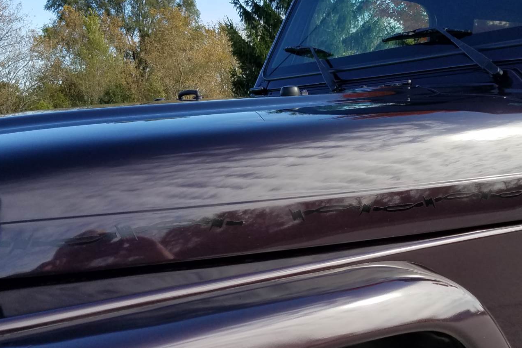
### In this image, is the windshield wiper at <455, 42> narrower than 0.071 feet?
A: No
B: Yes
A

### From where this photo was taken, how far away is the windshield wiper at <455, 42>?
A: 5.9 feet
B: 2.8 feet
A

